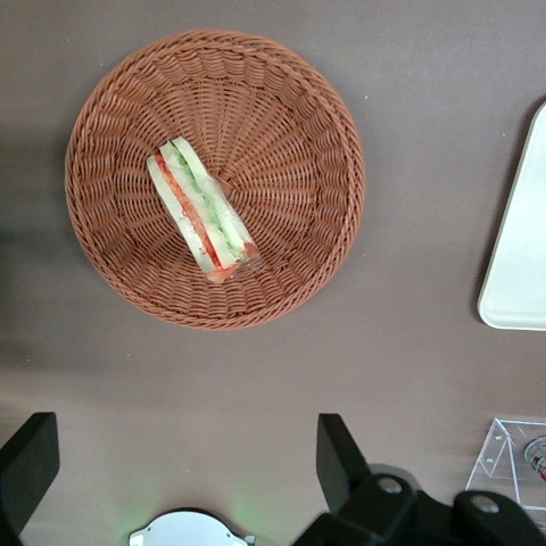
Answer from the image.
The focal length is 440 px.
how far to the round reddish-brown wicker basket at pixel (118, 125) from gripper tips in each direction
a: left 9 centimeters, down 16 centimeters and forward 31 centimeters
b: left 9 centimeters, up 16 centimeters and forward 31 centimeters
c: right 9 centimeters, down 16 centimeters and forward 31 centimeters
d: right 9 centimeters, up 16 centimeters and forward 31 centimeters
b
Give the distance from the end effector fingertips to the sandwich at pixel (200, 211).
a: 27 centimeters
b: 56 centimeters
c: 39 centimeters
a
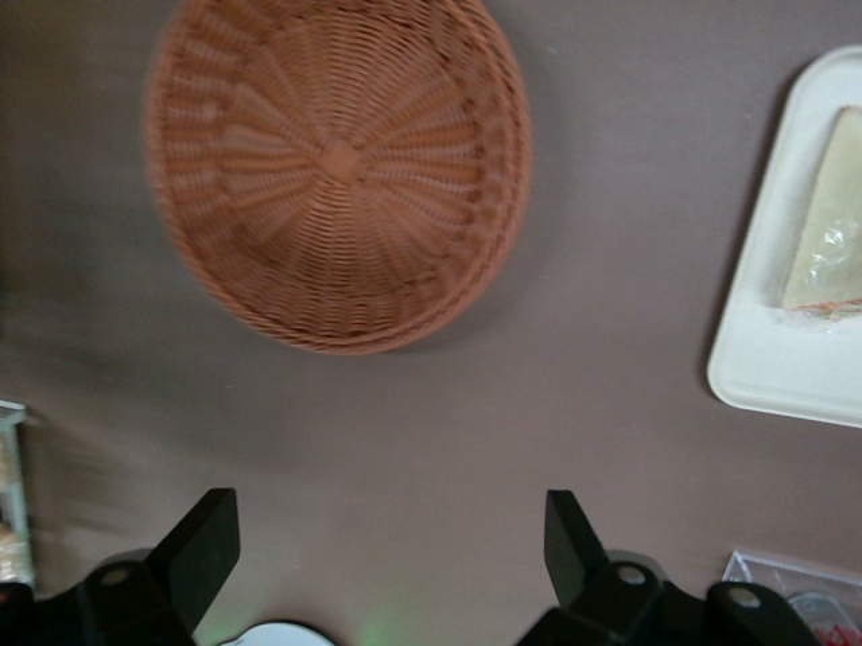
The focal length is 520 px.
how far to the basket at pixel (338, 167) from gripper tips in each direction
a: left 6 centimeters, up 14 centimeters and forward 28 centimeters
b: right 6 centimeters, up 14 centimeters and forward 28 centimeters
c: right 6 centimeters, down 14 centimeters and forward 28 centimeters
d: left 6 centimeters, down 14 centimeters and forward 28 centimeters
a
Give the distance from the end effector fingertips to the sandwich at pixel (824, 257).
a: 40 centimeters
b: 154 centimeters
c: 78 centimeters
a
